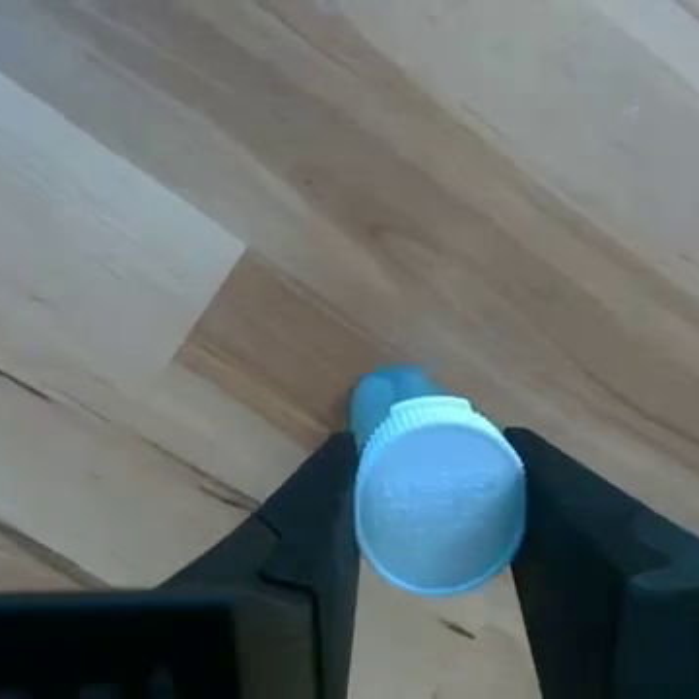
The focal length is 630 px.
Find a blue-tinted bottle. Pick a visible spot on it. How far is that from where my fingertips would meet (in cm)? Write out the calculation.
Where the fingertips would meet: at (434, 458), depth ~ 10.9 cm
Blue-tinted bottle: at (437, 494), depth ~ 8.7 cm
Forward = object depth - fingertip depth = 8.7 - 10.9 = -2.2 cm
Right of the fingertips ~ -0.2 cm
Down from the fingertips ~ 0.1 cm
Total distance = sqrt(forward**2 + right**2 + down**2) = sqrt((-2.2)**2 + (-0.2)**2 + 0.1**2) = 2.2 cm
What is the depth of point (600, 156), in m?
0.148
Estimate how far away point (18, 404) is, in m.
0.151
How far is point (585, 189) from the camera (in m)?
0.149
